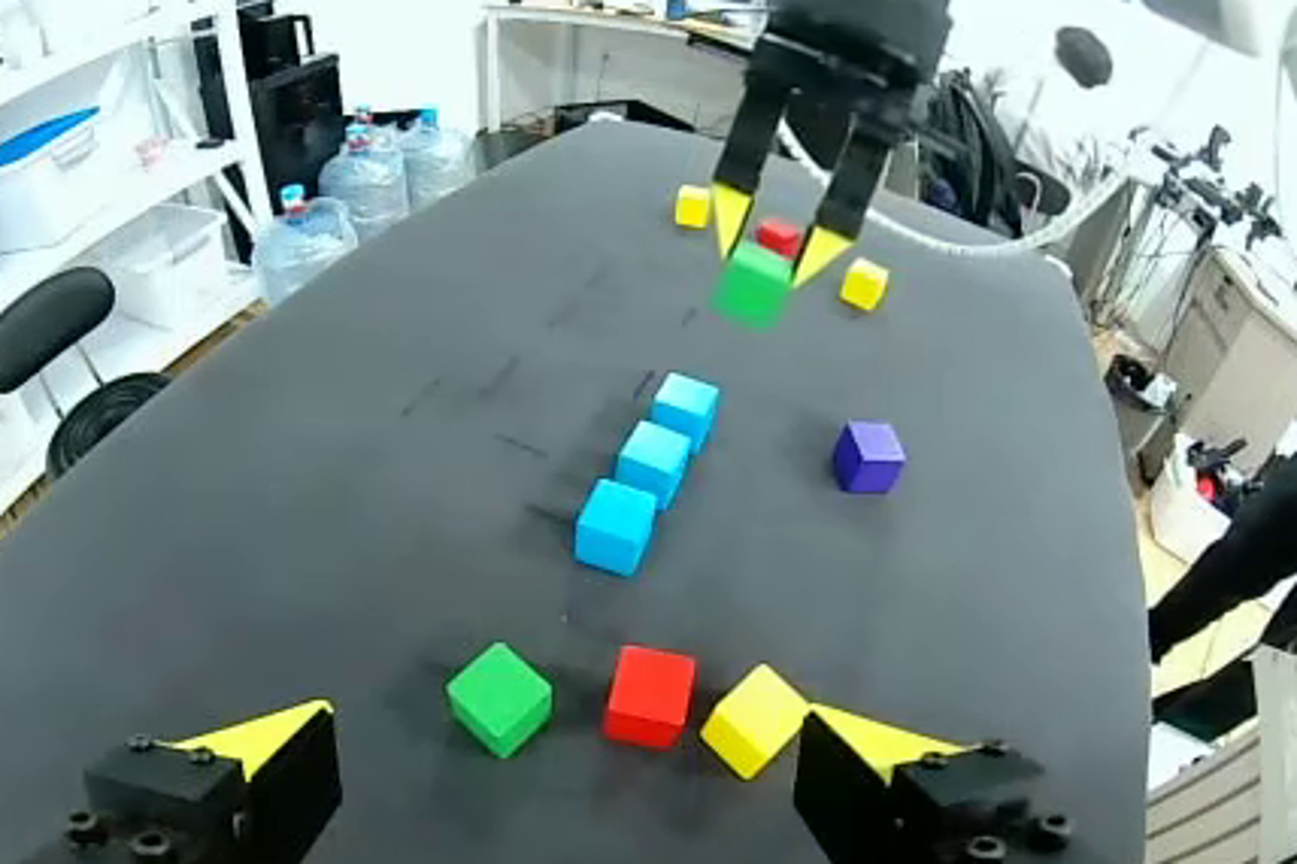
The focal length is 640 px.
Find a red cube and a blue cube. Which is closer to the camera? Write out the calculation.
Red cube: pixel (653, 680), depth ≈ 23.9 cm
Blue cube: pixel (613, 525), depth ≈ 29.0 cm
Depths: 23.9 < 29.0
Closer: red cube
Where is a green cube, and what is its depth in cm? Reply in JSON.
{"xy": [498, 695], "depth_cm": 23.3}
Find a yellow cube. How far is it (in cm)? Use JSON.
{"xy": [756, 723], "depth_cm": 22.5}
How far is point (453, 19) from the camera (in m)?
2.242
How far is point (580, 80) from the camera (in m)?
2.974
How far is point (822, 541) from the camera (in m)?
0.322
